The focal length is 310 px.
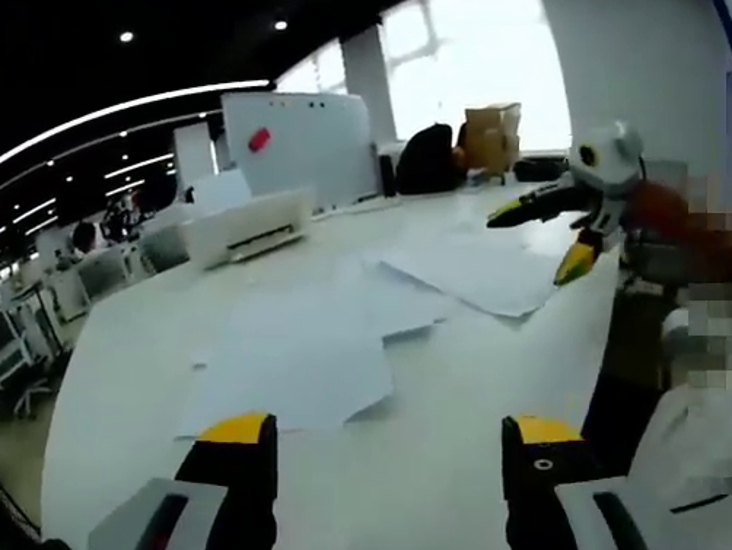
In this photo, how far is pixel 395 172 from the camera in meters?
1.596

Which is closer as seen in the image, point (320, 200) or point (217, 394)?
point (217, 394)

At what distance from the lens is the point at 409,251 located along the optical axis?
600mm

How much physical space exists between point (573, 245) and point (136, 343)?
24.85 inches

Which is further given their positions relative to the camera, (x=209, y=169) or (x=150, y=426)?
(x=209, y=169)

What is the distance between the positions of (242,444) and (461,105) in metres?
2.896

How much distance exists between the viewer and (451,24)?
204.5cm

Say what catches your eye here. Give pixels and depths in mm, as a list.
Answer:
- whiteboard [298, 146]: 1317 mm
- cardboard box [490, 133]: 1451 mm
- white printer [248, 229]: 870 mm
- white table [429, 509]: 135 mm

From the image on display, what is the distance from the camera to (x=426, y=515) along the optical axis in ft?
0.432

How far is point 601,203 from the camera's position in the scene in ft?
0.808

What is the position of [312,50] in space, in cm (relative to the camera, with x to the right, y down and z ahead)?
(-77.5, -307.3, 334.3)

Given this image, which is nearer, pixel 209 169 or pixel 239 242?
pixel 239 242

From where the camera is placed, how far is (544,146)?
1970 millimetres

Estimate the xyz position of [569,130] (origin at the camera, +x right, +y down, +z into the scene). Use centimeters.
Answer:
(153.1, -111.1, 176.7)

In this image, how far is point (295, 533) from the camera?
130mm

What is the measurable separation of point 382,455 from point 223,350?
26.0 centimetres

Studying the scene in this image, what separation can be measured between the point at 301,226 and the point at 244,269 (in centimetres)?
32.6

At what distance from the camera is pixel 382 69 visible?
2.762 metres
